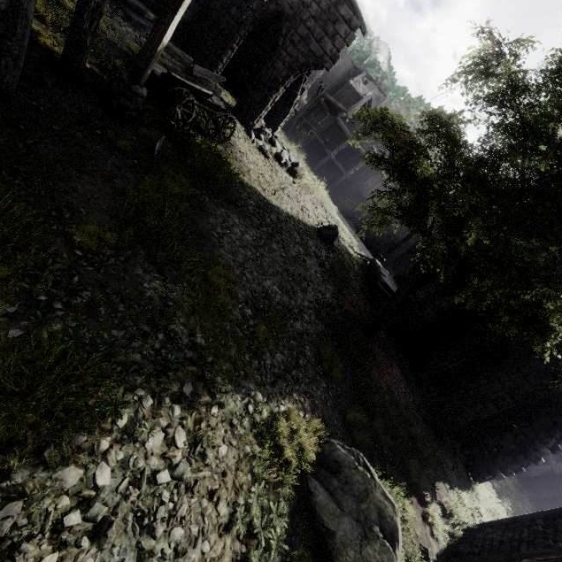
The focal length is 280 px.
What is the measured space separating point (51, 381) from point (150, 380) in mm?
1175

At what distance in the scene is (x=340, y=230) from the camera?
2009 centimetres

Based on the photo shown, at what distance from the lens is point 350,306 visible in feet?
40.8

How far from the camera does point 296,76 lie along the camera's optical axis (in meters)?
13.5

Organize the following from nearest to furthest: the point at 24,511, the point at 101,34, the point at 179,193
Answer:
the point at 24,511, the point at 179,193, the point at 101,34

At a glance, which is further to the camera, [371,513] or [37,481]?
[371,513]

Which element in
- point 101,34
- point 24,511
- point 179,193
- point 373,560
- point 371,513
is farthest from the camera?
point 101,34

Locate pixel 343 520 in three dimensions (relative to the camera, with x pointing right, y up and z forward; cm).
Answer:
(101, -386, 457)

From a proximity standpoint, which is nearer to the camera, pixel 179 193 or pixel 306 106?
pixel 179 193

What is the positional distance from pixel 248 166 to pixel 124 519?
11682 mm

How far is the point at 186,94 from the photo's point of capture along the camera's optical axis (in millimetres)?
9071

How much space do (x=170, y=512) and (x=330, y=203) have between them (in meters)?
21.9

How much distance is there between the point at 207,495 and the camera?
3.78 meters

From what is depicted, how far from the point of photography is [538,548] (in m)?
6.36

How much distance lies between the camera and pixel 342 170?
2636 cm

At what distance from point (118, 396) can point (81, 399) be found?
458 mm

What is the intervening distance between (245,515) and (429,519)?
6162 millimetres

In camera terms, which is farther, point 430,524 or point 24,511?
point 430,524

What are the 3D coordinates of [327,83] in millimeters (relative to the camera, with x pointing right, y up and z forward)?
(9380, 39367, 56330)

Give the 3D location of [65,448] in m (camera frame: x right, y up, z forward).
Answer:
(-2.13, -1.66, 2.81)

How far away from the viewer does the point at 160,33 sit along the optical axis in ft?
21.1

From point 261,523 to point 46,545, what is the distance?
2.62 m

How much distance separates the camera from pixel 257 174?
12414 mm
